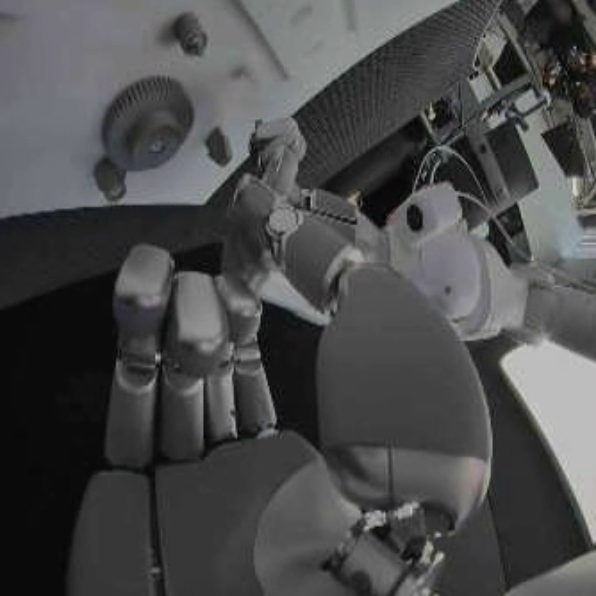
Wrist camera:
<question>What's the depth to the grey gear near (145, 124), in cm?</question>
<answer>About 10.4 centimetres.</answer>
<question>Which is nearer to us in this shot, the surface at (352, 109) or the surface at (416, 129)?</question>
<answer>the surface at (352, 109)</answer>
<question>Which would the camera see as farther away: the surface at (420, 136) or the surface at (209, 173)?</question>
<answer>The surface at (420, 136) sits farther back.</answer>
